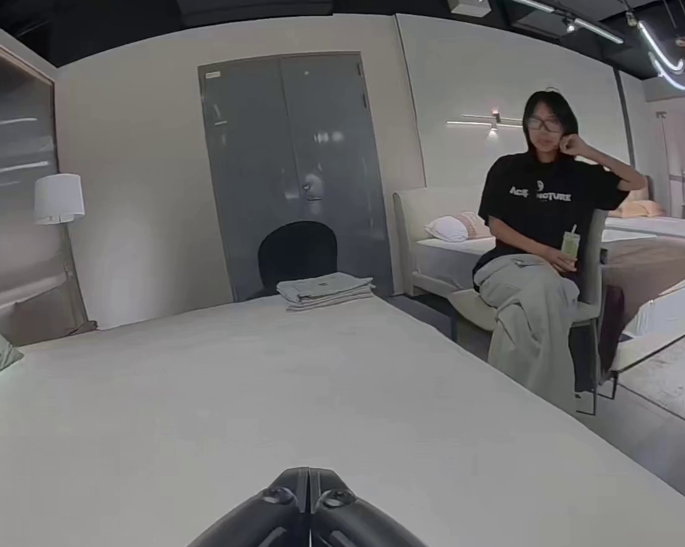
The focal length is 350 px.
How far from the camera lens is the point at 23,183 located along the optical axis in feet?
6.171

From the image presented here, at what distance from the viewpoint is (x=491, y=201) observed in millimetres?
1315

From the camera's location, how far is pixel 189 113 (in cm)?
268.7

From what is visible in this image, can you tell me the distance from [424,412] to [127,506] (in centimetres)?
42.5

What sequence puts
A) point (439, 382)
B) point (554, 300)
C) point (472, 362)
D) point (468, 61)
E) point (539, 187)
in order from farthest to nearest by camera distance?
1. point (468, 61)
2. point (539, 187)
3. point (554, 300)
4. point (472, 362)
5. point (439, 382)

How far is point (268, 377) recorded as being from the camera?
65.3 centimetres

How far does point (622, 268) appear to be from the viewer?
3.771 ft

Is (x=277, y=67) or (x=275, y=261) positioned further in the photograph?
(x=277, y=67)

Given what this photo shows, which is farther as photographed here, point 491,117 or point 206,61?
point 491,117

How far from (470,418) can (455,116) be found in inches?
135.63

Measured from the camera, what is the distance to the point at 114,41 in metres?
2.408

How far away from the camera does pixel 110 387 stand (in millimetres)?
666

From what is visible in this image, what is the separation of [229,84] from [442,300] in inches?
100.83

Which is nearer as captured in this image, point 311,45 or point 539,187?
point 539,187

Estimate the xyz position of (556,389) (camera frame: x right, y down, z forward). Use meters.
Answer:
(0.548, 0.276, 0.760)

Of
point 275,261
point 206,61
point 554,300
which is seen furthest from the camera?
point 206,61

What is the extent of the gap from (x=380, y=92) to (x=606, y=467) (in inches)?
132.45

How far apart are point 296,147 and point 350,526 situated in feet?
10.283

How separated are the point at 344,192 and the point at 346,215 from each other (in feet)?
0.694

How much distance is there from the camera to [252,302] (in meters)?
1.364

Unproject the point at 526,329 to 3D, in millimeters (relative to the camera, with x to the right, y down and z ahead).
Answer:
(459, 127, 798)

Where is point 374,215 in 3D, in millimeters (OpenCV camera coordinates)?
(292, -534, 3193)

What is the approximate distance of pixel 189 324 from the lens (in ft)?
3.768
